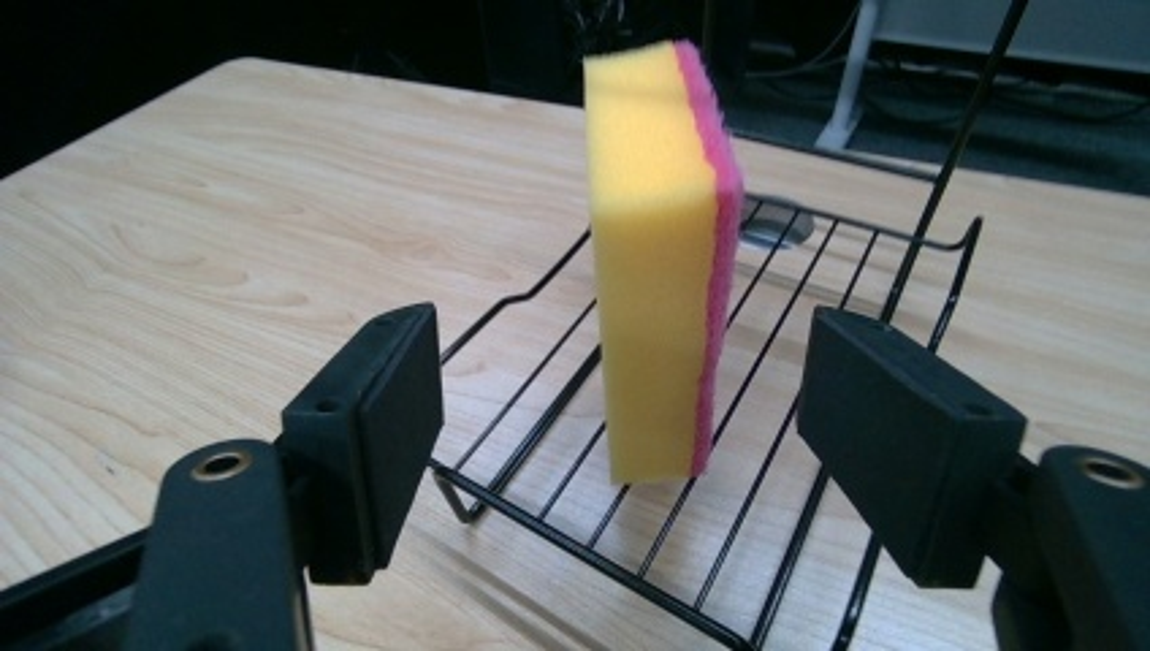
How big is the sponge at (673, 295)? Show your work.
True span: about 12.1 cm
Endpoints: (655, 45), (686, 475)
Span in pixels = sqrt((686 - 655)^2 + (475 - 45)^2) = 431 px
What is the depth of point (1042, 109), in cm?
151.1
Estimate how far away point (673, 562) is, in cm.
20.4
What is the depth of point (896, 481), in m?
0.077
